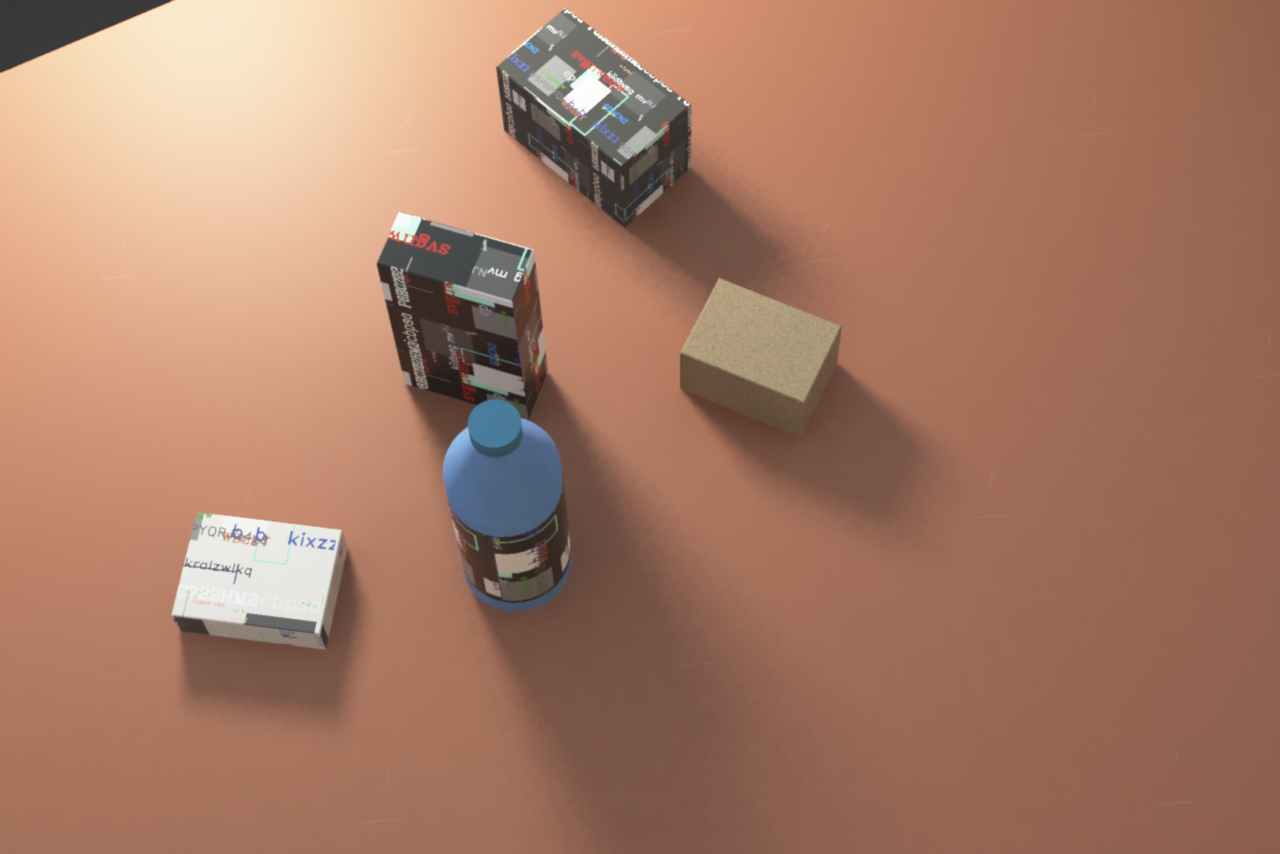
> How far off is the bottle at (508, 508) from whoever took this picture, in m?
About 1.33 metres from the camera.
> Length of the straight line joining the spot at (560, 530) and the spot at (951, 615), in m?
0.26 metres
> Q: distance between the box at (595, 116) and the bottle at (508, 508), in m?
~0.32 metres
> How far do you reckon the spot at (172, 575) is from the spot at (465, 26), in m?
Around 0.46 metres, point to point.
> What's the camera's distance to the box at (595, 116), in m?
1.53 metres from the camera.
